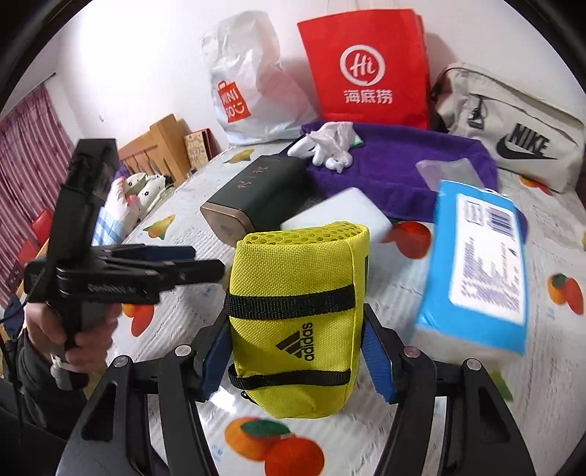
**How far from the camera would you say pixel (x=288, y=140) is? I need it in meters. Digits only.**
0.482

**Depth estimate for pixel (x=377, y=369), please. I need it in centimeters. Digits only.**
7.4

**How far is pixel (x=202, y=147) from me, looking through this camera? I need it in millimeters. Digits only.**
802

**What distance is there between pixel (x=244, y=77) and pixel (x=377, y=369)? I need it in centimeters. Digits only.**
49.3

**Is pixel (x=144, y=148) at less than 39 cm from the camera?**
no

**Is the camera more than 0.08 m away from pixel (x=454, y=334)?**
yes

